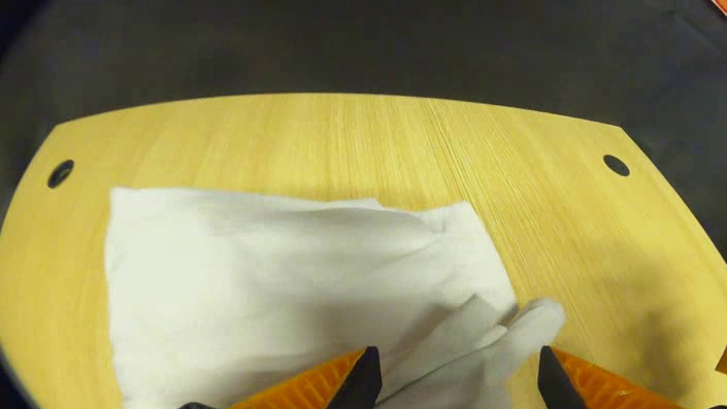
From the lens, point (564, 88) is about 0.361 metres away.
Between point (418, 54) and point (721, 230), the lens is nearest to point (418, 54).
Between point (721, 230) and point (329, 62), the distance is 1.042 metres.
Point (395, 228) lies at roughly 0.236 metres from the camera.
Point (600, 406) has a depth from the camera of 0.072 metres.
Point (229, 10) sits 0.269 metres from the camera.
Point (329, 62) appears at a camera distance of 0.341 metres.
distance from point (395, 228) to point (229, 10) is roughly 0.304 metres
